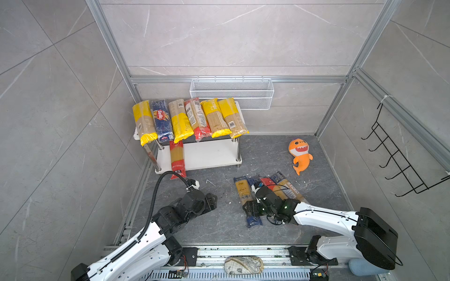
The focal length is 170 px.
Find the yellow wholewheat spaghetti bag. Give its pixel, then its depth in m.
(216, 120), 0.762 m
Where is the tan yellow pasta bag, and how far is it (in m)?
(182, 128), 0.729 m
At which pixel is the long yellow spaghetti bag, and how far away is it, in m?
(147, 133), 0.699 m
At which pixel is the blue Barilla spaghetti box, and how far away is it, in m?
(164, 129), 0.709 m
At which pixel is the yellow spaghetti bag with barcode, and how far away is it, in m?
(236, 125), 0.740 m
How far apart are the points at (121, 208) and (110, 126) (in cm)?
43.3
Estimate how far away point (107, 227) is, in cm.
78.0
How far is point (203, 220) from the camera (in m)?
0.852
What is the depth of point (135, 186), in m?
1.029
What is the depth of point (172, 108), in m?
0.826
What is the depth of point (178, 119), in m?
0.761
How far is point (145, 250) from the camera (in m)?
0.475
